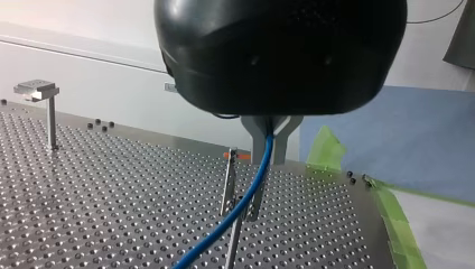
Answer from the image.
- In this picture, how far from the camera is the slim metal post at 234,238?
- 30.5 cm.
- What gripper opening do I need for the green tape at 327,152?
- 6.9 cm.
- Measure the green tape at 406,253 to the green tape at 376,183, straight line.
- 21.7 cm.
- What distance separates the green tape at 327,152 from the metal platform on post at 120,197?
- 42.8 cm.
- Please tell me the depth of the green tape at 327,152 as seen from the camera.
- 71.5 cm.
